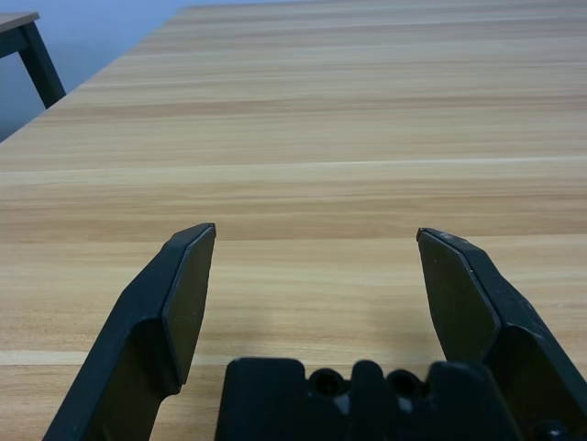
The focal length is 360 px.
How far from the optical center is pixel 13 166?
0.31 meters

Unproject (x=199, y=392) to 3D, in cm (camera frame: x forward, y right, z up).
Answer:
(14.4, -3.8, -6.7)

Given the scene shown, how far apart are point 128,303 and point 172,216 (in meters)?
0.17

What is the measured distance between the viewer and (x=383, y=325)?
0.536 feet

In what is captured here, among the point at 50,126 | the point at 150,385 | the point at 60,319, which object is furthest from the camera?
the point at 50,126

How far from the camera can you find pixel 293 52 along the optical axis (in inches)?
20.92

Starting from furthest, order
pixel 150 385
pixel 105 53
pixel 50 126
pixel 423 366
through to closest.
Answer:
pixel 105 53 → pixel 50 126 → pixel 423 366 → pixel 150 385

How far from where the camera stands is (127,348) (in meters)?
0.07

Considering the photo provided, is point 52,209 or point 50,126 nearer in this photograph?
point 52,209

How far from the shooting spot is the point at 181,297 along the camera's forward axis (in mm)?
85

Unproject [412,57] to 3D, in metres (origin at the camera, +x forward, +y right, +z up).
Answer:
(0.480, 0.158, 0.221)

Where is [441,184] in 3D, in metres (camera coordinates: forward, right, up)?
(0.247, 0.101, 0.027)

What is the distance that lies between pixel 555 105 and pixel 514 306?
1.133ft

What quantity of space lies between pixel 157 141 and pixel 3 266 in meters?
0.16

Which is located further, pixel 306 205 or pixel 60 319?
pixel 306 205

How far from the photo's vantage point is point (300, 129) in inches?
12.97

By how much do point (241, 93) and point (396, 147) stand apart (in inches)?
8.12

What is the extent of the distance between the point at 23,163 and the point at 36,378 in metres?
0.23

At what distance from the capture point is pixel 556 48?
0.47m

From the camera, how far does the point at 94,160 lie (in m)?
0.31

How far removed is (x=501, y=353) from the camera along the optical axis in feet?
0.26

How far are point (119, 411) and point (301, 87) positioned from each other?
398 millimetres

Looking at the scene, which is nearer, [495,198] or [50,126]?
[495,198]
